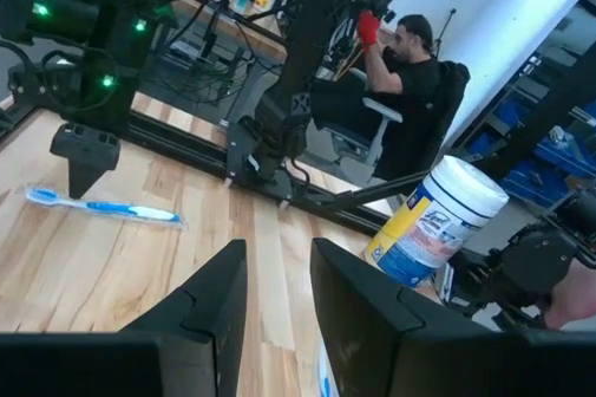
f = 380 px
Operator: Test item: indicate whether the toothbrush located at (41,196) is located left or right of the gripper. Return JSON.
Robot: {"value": "left"}
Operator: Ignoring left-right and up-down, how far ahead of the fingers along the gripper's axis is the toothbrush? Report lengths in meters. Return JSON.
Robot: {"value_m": 0.311}
